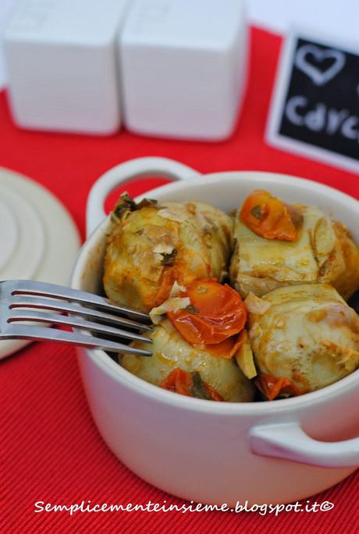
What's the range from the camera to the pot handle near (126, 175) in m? 0.436 meters.
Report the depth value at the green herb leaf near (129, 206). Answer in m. 0.391 meters.
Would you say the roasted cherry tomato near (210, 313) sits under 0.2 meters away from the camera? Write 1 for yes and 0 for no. 0
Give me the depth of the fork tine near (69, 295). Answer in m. 0.376 meters.
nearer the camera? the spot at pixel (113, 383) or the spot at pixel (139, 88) The spot at pixel (113, 383).
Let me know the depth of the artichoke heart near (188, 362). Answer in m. 0.362 meters.
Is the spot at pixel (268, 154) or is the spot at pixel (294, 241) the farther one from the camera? The spot at pixel (268, 154).
